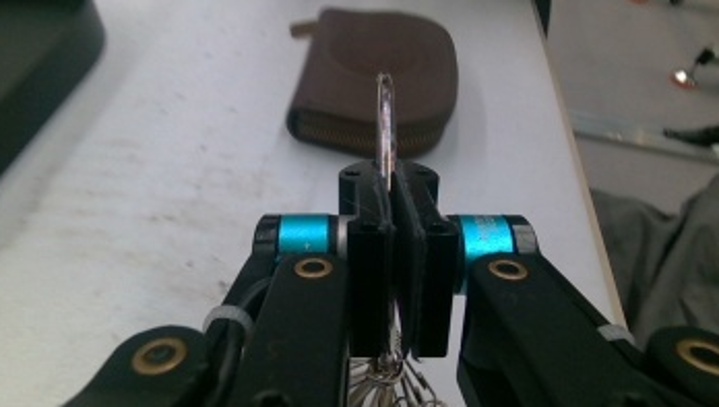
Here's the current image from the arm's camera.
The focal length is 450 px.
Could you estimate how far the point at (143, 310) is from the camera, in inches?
It's roughly 6.9 in from the lens.

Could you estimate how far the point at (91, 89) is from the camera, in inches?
It's roughly 9.8 in from the lens.

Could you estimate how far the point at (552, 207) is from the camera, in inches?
It's roughly 9.0 in from the lens.

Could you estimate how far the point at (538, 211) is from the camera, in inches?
It's roughly 8.9 in from the lens.

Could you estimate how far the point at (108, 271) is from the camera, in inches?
It's roughly 7.2 in from the lens.

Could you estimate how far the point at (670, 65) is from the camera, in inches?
It's roughly 59.9 in from the lens.

